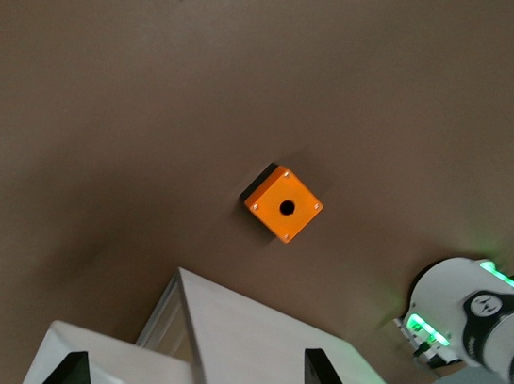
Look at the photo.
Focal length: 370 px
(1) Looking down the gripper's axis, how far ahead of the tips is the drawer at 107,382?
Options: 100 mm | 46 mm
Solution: 100 mm
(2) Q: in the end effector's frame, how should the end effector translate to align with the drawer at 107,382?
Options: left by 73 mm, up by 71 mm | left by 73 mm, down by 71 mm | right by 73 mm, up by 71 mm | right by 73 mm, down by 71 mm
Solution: left by 73 mm, down by 71 mm
